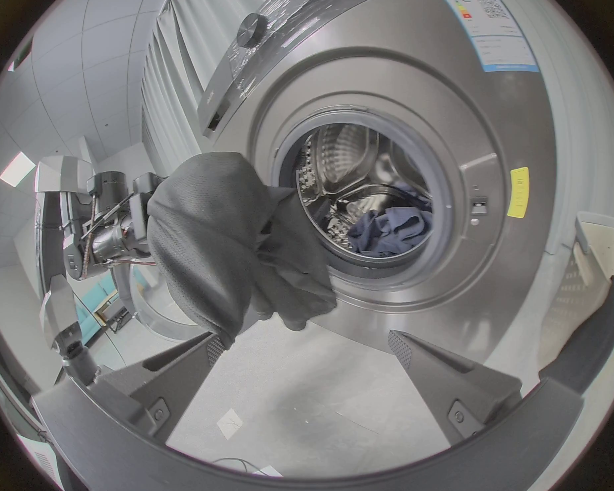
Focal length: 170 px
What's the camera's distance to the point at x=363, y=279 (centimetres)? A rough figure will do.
34
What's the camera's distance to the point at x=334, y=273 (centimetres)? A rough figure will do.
39
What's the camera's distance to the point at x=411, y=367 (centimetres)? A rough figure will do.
7
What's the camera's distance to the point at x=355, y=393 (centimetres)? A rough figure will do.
38
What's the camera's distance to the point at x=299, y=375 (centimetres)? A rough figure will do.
50
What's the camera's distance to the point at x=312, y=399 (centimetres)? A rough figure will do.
41
